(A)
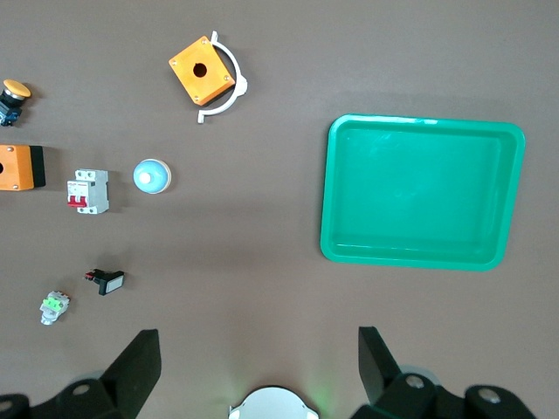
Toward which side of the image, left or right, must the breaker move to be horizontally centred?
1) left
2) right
2) right
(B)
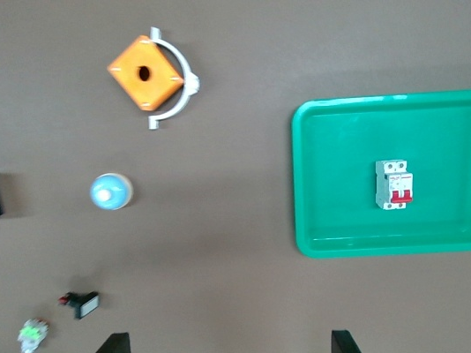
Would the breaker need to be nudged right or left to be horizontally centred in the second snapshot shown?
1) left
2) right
1) left
